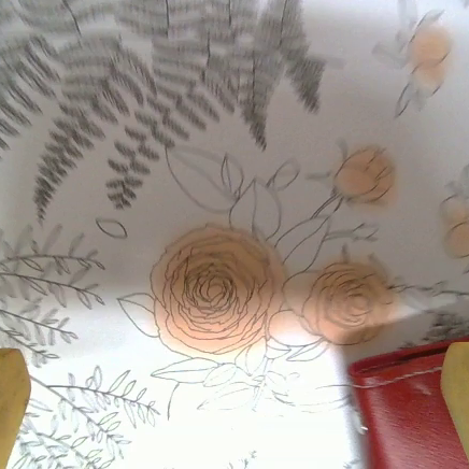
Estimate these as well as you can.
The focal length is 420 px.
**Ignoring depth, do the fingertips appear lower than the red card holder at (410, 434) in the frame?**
No.

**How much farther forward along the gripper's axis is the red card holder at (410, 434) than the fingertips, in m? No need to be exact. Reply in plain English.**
The red card holder at (410, 434) lies ahead of the gripper tips, along the gripper axis, by 0.01 metres.

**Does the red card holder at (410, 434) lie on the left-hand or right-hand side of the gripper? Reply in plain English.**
Measured against the claw, the red card holder at (410, 434) lies right.

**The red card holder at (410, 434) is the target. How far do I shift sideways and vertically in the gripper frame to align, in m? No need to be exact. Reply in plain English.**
The sideways and vertical offset from the gripper's axis to the red card holder at (410, 434) is 0.05 metres right and 0.04 metres down.

